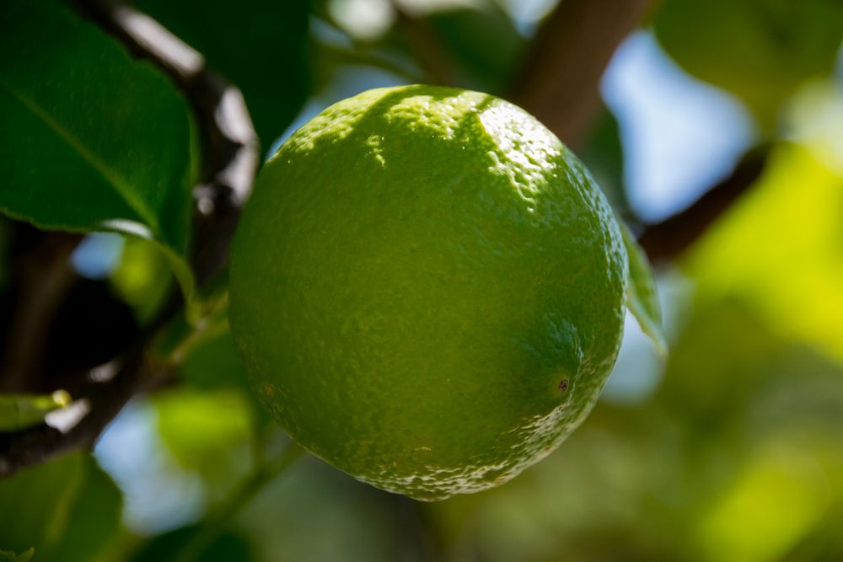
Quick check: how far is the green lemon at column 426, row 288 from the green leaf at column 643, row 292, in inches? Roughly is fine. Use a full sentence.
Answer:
Going straight from the green lemon at column 426, row 288 to the green leaf at column 643, row 292 covers 2 inches.
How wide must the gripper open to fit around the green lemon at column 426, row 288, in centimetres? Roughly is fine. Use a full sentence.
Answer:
The real-world width of the green lemon at column 426, row 288 is close to 6 centimetres.
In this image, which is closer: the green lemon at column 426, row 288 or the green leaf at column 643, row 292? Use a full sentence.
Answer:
Between the green lemon at column 426, row 288 and the green leaf at column 643, row 292, the one more in the foreground is the green lemon.
